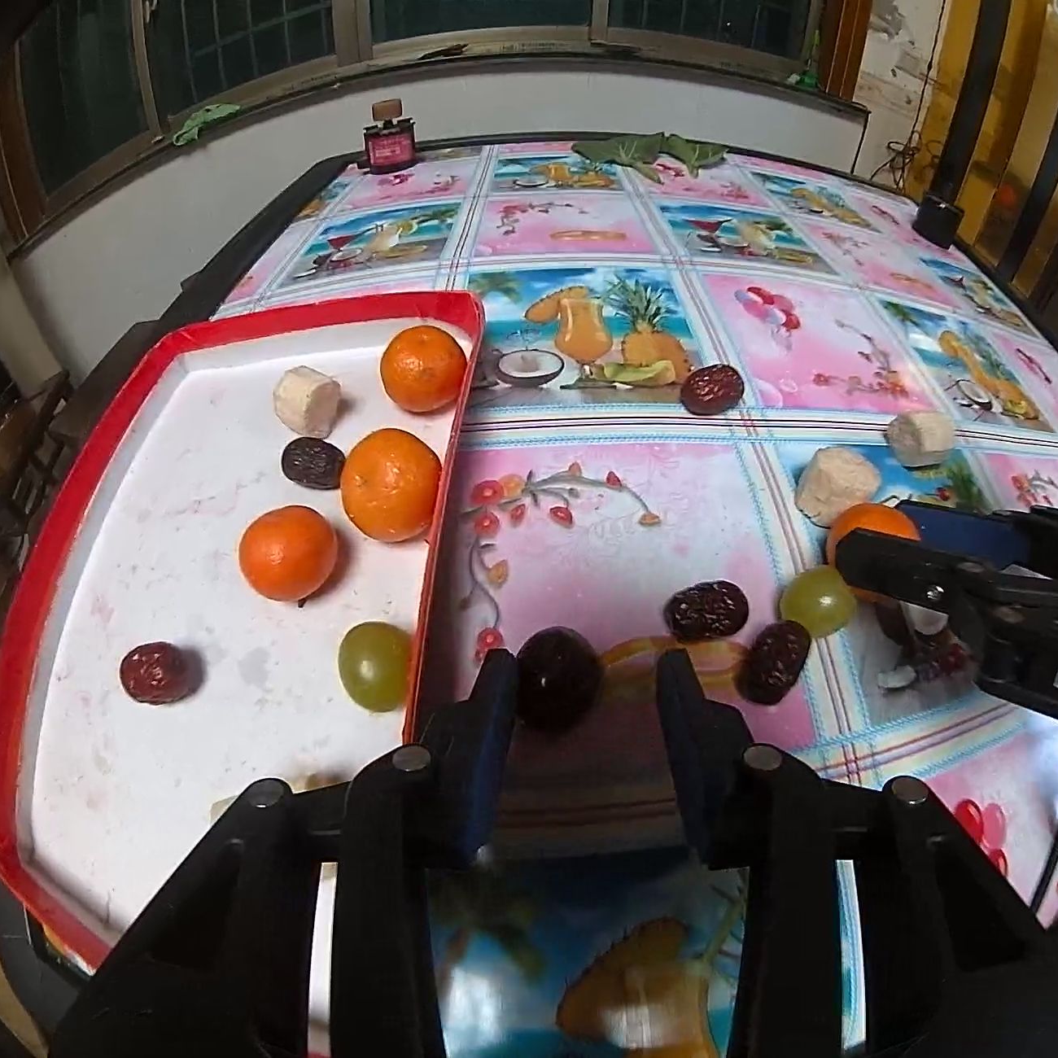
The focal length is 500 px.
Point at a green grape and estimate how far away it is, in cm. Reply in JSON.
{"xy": [373, 652], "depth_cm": 12.4}
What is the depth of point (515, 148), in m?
0.456
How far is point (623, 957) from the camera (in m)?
0.101
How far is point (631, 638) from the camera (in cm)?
15.6
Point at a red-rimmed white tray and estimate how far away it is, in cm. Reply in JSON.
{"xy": [173, 465], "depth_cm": 18.3}
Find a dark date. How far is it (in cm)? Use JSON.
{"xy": [712, 608], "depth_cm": 14.8}
